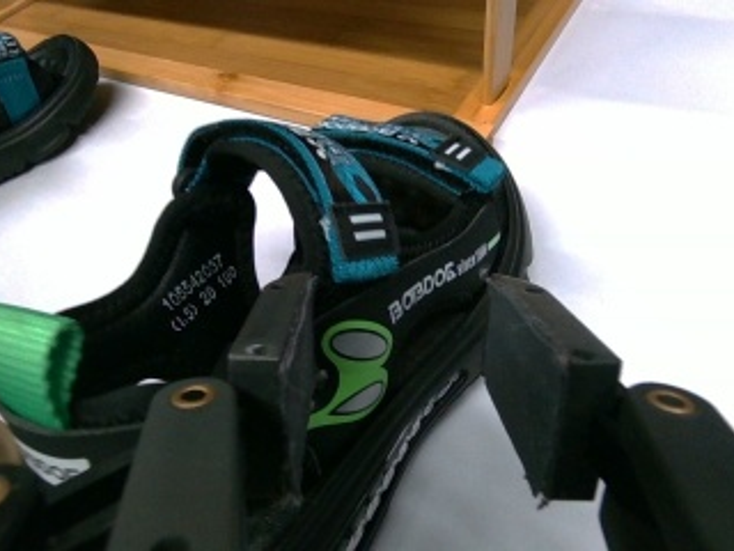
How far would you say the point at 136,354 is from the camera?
0.16 m

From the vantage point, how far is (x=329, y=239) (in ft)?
0.37

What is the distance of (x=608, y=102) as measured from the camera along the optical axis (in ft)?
0.80

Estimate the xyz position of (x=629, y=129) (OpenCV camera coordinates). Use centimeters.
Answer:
(11.9, -6.6, 22.9)

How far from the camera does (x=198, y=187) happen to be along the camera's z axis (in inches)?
6.44

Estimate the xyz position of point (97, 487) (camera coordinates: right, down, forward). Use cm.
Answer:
(-3.4, 2.7, 6.2)

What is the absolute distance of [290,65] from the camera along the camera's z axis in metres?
0.30

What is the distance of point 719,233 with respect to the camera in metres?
0.19

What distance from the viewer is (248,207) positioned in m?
0.17

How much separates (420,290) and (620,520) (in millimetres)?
74

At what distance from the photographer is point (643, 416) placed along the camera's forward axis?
2.50 inches

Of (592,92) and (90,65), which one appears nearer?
(592,92)

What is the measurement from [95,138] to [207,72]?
79 millimetres

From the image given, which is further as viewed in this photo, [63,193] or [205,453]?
[63,193]

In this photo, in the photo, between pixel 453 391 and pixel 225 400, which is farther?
pixel 453 391

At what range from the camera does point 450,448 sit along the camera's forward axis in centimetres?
15.6

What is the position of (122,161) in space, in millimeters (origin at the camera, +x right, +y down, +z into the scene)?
(-138, -64, 276)

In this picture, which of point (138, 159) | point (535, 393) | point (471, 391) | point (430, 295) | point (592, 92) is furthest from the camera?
point (138, 159)

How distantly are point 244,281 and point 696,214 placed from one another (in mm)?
175

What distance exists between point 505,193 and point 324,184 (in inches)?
3.39

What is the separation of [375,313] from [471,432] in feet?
0.21

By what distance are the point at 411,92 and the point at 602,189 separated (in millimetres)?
110

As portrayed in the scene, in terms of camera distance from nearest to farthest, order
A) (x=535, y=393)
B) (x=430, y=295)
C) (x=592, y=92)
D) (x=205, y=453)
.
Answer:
(x=205, y=453) < (x=535, y=393) < (x=430, y=295) < (x=592, y=92)
